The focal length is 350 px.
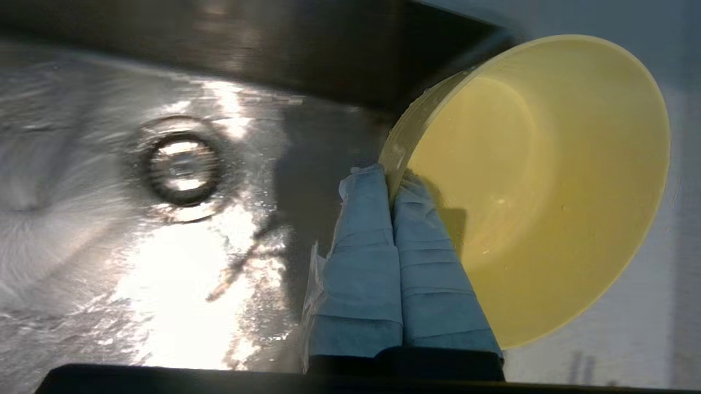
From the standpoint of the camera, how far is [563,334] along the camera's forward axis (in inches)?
10.88

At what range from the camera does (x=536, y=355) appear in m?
0.27

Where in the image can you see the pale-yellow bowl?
(542,186)

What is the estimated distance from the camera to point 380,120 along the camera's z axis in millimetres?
466

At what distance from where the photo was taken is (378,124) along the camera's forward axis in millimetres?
466
